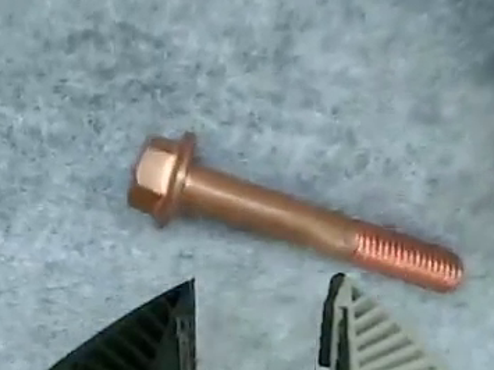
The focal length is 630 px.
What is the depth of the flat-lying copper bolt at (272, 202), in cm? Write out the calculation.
Actual size: about 6.0 cm
Opposite edges: (134, 169), (409, 235)
Size in pixels = sqrt((409 - 134)^2 + (235 - 169)^2) = 283 px
Depth = focal length * actual size / size in pixels = 630 * 6.0 / 283 = 13.4 cm
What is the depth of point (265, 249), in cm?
14.2
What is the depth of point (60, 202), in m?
0.138
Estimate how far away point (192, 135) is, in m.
0.127
